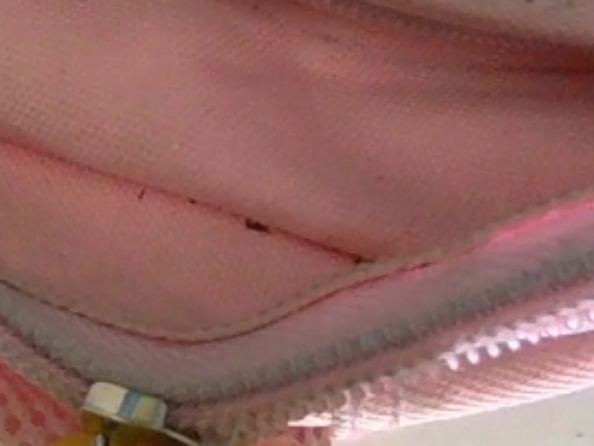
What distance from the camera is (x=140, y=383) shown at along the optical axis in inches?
3.88

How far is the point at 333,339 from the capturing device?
0.101 m

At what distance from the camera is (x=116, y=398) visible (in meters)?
0.096

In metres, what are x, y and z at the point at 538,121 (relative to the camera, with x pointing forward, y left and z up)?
(0.124, -0.032, 0.014)

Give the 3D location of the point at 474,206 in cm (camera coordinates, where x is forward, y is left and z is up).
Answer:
(12.1, -2.3, 0.2)

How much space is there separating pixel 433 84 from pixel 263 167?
26 mm

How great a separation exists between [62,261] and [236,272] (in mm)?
23

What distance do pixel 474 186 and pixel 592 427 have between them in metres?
0.073

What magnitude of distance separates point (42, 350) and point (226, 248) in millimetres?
29

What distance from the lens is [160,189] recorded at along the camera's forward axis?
0.115 meters

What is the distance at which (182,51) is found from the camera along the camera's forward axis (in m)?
0.113

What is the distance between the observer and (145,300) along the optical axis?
11.2 centimetres

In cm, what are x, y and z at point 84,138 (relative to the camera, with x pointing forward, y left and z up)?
(11.1, 2.8, 1.1)

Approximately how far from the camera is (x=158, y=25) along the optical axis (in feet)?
0.370

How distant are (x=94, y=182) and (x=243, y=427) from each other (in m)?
0.038

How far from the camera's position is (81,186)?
113 millimetres

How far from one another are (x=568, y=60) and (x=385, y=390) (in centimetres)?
5.5

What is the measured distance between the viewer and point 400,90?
12.1 centimetres
